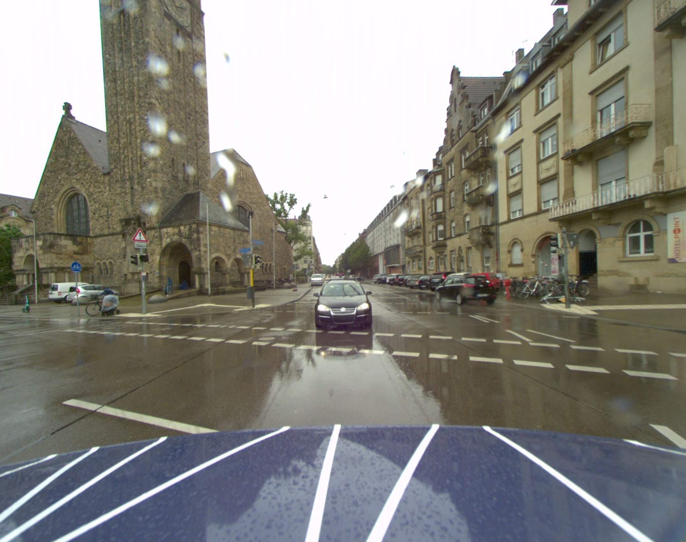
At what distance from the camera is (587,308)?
1186 cm

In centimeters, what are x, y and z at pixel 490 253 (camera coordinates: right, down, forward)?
(1409, -167, 2806)

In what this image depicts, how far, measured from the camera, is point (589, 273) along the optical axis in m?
18.2

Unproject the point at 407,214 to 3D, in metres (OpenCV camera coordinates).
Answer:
(12.01, -10.39, 54.41)

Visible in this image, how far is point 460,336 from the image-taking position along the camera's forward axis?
25.4ft

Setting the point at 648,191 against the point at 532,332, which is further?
the point at 532,332

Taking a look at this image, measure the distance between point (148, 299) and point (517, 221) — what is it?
3121 cm

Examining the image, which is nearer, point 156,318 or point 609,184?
point 156,318

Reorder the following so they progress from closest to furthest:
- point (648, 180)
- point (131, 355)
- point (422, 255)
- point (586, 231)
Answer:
1. point (131, 355)
2. point (648, 180)
3. point (586, 231)
4. point (422, 255)

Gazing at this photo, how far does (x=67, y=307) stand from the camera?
73.6 ft

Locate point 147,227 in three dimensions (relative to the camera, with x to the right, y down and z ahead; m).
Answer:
(-19.10, -4.23, 28.16)

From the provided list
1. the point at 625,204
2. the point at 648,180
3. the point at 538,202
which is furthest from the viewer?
the point at 538,202

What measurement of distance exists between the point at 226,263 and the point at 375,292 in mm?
15069

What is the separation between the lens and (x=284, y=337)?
27.1ft

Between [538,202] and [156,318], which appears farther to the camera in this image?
[538,202]

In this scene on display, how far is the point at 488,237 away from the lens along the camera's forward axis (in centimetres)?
2701

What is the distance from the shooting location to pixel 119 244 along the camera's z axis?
97.8 feet

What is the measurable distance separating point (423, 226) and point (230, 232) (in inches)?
1129

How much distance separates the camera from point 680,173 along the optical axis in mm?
13034

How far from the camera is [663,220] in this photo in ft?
44.6

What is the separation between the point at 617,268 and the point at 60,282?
149ft

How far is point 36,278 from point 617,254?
51.1m

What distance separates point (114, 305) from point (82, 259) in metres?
21.9
